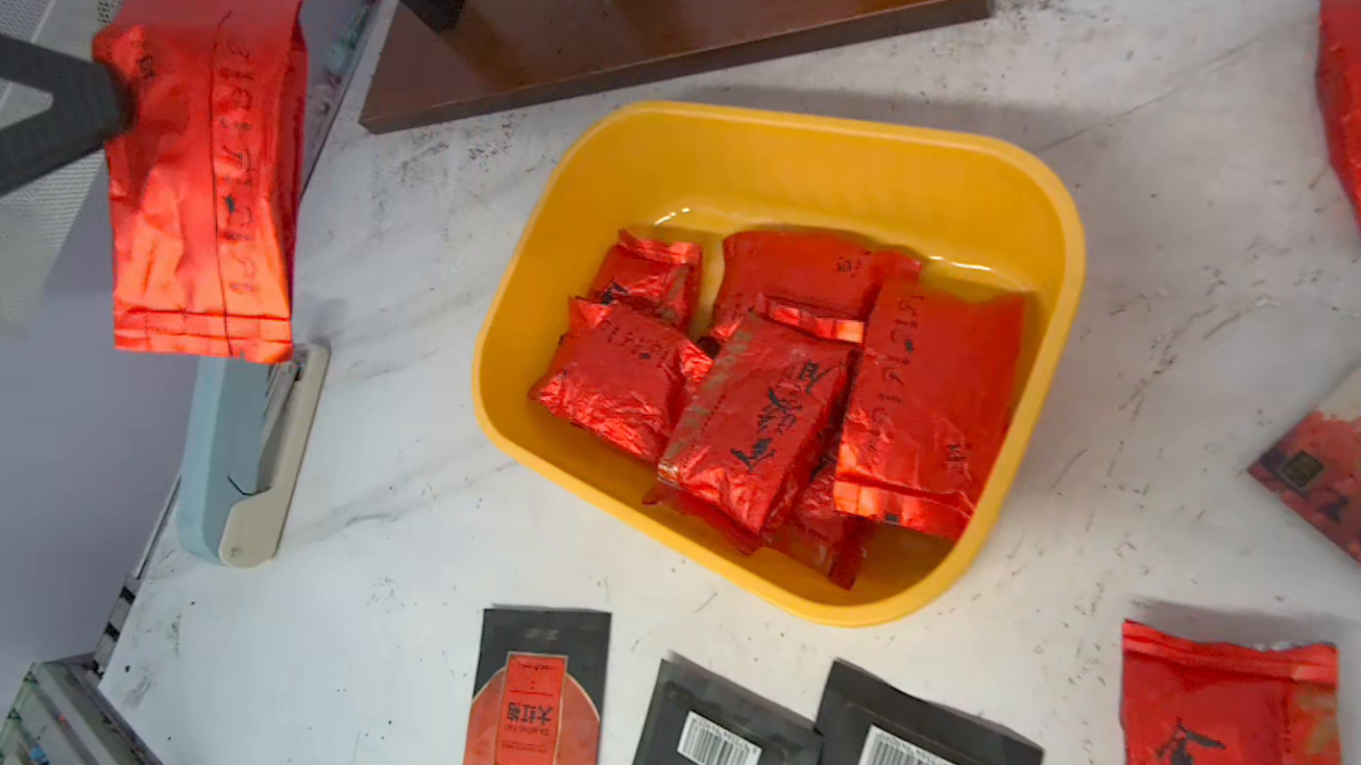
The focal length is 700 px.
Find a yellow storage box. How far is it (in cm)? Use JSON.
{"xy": [811, 126], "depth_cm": 27.2}
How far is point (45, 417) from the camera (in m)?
0.56
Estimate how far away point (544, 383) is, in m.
0.34
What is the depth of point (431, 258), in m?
0.48
